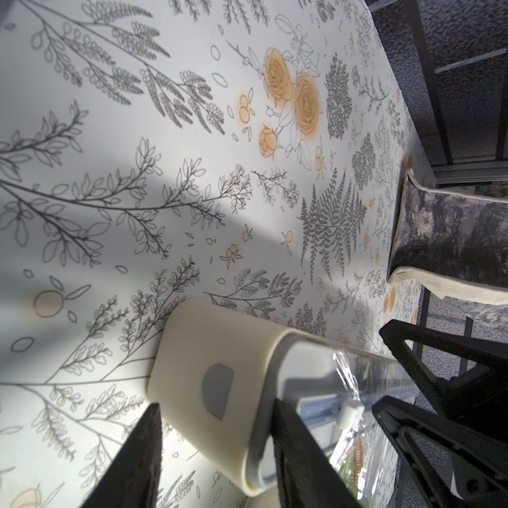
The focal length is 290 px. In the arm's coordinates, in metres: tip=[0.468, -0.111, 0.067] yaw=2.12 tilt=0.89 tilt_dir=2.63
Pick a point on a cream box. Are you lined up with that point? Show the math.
Cream box: pixel (213, 396)
Where the gripper would land if lowered vertically: (138, 368)
Offset right in the image ≈ 0.006 m
Offset up in the image ≈ 0.001 m
Image right, in the arm's axes = (cos(yaw), sin(yaw)) = (cos(2.12), sin(2.12)) = (-0.522, 0.853)
Image up, in the arm's axes = (-sin(yaw), cos(yaw)) = (-0.853, -0.522)
Move = offset right × image right + offset up × image up = 0.006 × (-0.522, 0.853) + 0.001 × (-0.853, -0.522) = (-0.004, 0.005) m
Target = tip + move = (0.468, -0.111) + (-0.004, 0.005) = (0.464, -0.106) m
Length of the move = √((-0.004)² + 0.005²) = 0.006 m
Lined up (within 0.02 m)? 0.006 < 0.02, so yes
